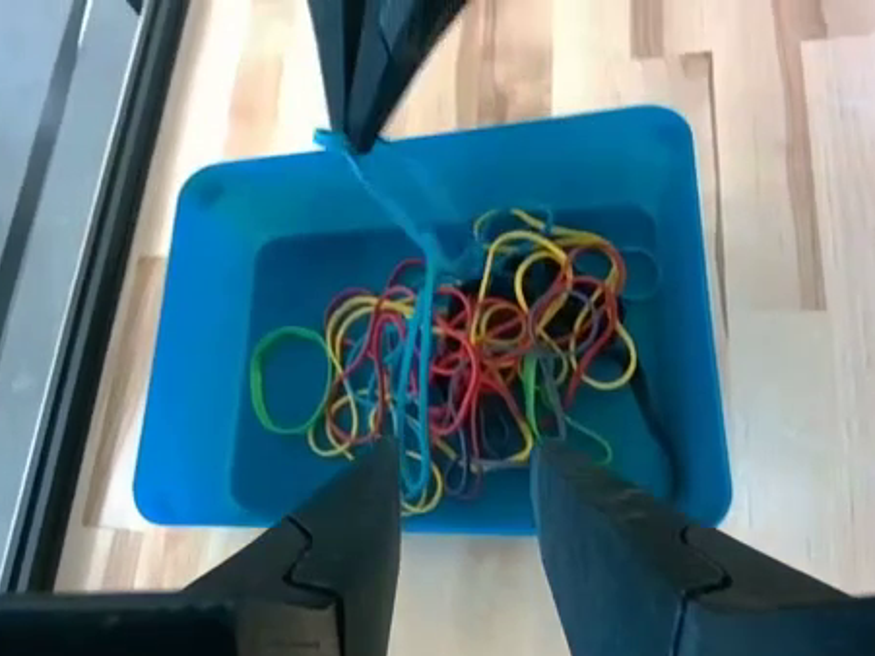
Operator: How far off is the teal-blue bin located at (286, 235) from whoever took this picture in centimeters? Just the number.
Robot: 39.0
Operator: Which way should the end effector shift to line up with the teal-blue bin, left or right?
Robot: left
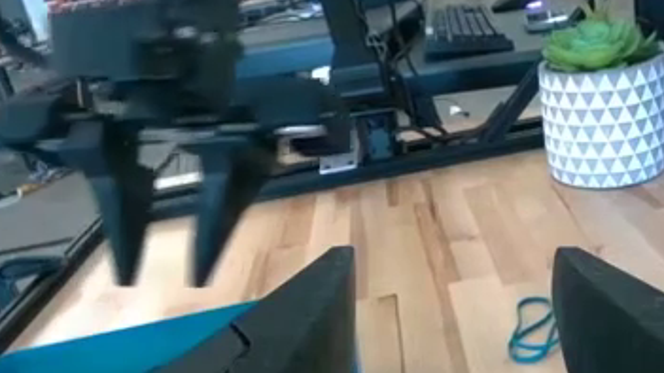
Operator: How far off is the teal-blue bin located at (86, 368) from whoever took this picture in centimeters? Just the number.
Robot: 43.4
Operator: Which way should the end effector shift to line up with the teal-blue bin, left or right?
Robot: left
